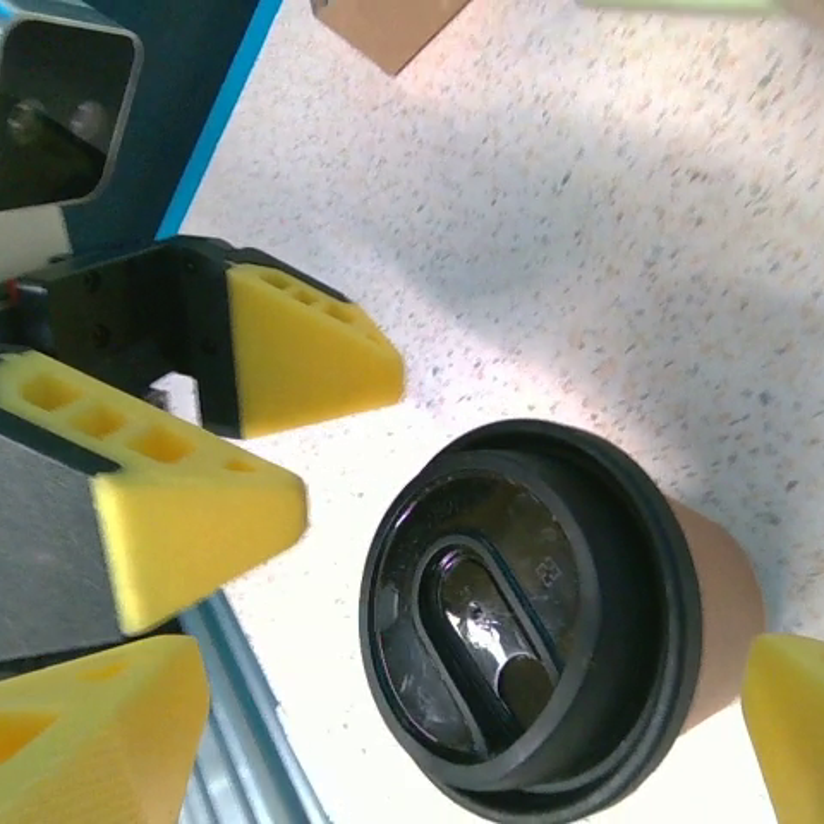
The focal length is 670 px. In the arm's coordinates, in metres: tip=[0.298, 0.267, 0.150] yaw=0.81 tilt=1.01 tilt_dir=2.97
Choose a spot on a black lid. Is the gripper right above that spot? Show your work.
Black lid: pixel (531, 599)
Spot straight below the gripper: (645, 660)
Error right in the image ≈ -0.020 m
Error up in the image ≈ 0.013 m
Image right, in the arm's axes = (cos(yaw), sin(yaw)) = (cos(0.81), sin(0.81)) = (0.689, 0.724)
Image up, in the arm's axes = (-sin(yaw), cos(yaw)) = (-0.724, 0.689)
Move = error right × image right + error up × image up = -0.020 × (0.689, 0.724) + 0.013 × (-0.724, 0.689) = (-0.023, -0.006) m
New position = tip + move = (0.298, 0.267) + (-0.023, -0.006) = (0.275, 0.261) m
Distance to move = √((-0.023)² + (-0.006)²) = 0.024 m
Lined up (within 0.02 m)? 0.024 ≥ 0.02, so no
